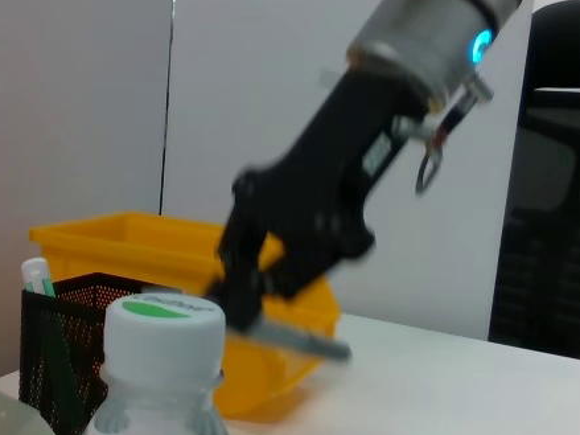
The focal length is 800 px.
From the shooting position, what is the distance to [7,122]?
26.50 inches

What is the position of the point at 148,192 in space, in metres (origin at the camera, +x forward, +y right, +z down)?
(0.934, -0.165, -0.029)

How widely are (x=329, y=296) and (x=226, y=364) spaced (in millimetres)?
131

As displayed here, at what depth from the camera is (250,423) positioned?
578mm

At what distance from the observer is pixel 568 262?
1.709 metres

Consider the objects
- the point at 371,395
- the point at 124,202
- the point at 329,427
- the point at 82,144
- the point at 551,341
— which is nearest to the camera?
the point at 329,427

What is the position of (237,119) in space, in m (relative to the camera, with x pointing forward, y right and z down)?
(0.937, -0.062, -0.114)

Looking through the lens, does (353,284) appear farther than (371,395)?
Yes

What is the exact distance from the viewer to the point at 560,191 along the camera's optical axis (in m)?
1.772

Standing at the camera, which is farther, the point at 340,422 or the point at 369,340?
the point at 369,340

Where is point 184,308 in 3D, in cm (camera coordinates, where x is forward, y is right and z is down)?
(20.7, -2.7, 2.4)

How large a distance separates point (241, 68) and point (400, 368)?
0.396 metres

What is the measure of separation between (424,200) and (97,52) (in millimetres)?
384

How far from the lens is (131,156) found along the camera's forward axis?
0.884 m

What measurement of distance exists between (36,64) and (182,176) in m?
0.290

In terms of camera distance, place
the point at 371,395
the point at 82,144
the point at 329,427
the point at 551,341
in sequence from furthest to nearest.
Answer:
1. the point at 551,341
2. the point at 82,144
3. the point at 371,395
4. the point at 329,427

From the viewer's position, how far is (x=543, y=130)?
180.7cm

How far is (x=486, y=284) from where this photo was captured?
89.5cm

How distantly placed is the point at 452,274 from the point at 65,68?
18.33 inches

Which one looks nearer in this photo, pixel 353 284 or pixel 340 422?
pixel 340 422

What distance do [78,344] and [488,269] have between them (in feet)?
1.805

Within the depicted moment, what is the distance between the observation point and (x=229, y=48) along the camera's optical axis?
927 mm

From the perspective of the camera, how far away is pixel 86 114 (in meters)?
0.788
